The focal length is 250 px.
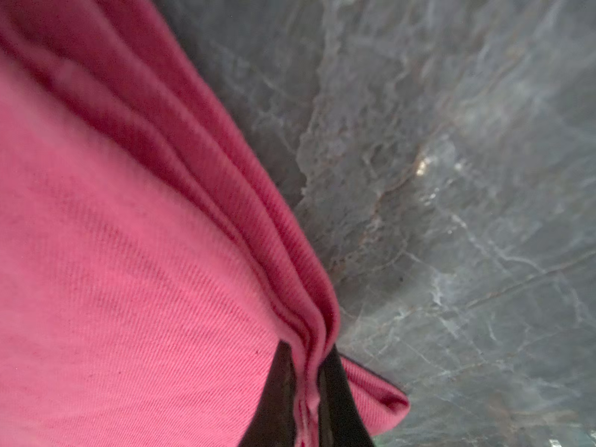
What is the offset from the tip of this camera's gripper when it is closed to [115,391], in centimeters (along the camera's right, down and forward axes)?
(-8.5, 2.1, 1.9)

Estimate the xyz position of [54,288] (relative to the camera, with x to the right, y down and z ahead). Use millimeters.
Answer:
(-75, 19, 80)

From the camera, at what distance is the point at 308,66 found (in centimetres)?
4.9

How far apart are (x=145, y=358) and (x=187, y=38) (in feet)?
0.337

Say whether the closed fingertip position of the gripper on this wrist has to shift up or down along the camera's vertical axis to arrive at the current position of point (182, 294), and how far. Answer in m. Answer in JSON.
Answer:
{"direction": "up", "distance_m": 0.029}

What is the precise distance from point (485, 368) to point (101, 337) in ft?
0.475

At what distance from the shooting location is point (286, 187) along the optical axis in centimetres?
6.4

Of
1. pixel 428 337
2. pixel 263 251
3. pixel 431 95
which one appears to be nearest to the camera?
pixel 431 95

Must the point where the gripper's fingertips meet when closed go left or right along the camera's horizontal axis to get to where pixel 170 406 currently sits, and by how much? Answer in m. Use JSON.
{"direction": "left", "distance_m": 0.063}

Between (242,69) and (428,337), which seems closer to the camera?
(242,69)

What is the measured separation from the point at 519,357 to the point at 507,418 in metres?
0.050

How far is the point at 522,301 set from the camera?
0.076 metres

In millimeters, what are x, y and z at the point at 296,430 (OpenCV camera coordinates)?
(0, 56, 74)

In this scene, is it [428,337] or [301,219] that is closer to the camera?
[301,219]

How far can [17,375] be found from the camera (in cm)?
11.2

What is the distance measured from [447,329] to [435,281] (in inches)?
0.93

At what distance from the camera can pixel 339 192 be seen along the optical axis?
6.3 centimetres

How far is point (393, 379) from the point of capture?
0.108 metres

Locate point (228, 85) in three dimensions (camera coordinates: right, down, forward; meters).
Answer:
(-0.014, -0.027, 0.053)

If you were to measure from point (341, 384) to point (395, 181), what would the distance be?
5.4 cm

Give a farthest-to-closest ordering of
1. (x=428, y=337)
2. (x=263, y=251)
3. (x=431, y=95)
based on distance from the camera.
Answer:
(x=428, y=337) → (x=263, y=251) → (x=431, y=95)

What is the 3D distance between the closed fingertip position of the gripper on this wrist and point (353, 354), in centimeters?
2.0

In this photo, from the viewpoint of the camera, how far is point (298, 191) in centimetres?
6.5

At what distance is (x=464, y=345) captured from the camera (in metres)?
0.091

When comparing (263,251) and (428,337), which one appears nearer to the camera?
(263,251)

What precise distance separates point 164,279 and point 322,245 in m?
0.048

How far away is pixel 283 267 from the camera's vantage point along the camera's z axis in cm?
7.1
